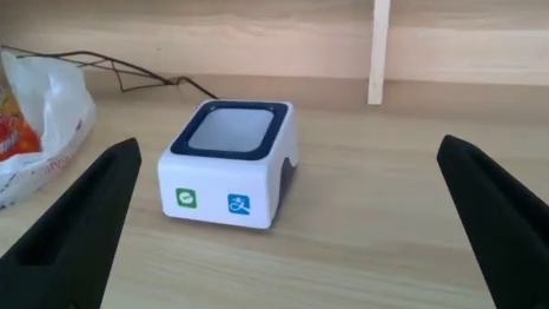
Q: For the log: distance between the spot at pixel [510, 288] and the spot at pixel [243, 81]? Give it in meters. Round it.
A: 0.58 meters
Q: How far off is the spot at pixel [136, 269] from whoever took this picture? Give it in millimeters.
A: 291 millimeters
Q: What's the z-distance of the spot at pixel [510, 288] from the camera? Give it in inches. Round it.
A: 3 inches
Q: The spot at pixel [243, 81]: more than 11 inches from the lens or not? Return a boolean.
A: true
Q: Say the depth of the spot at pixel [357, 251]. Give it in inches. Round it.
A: 12 inches
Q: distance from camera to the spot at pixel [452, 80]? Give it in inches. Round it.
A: 22 inches
